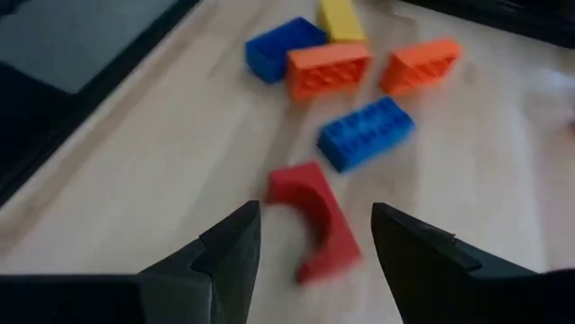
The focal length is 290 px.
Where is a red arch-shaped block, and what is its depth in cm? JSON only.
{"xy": [298, 188], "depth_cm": 16.9}
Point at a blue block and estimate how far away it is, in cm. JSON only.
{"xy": [296, 35], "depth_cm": 24.2}
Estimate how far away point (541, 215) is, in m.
0.20
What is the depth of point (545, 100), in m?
0.27
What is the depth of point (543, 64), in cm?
29.7
